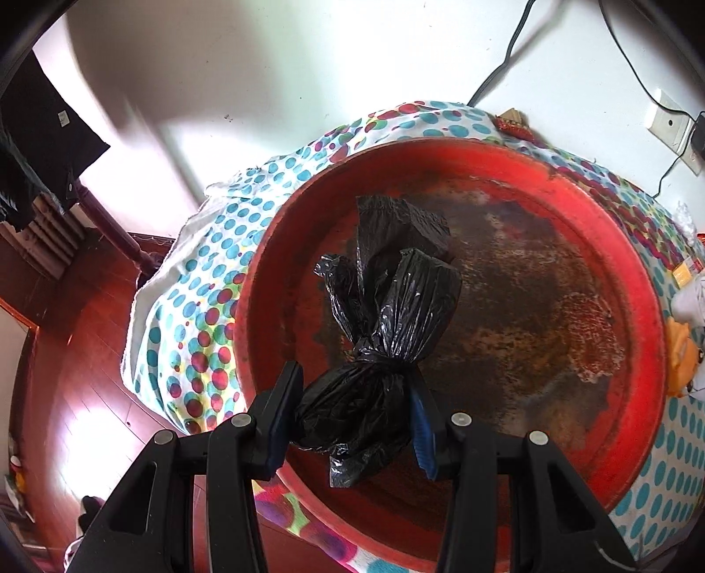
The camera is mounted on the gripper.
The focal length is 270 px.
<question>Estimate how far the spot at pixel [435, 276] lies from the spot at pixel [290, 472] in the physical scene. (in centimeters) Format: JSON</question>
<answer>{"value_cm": 10.6}</answer>
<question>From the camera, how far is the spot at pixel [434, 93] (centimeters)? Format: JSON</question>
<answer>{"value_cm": 29.2}</answer>
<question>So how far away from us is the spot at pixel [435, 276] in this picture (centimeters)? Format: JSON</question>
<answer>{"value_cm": 10.9}</answer>
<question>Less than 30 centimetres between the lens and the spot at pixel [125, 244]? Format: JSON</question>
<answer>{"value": false}</answer>
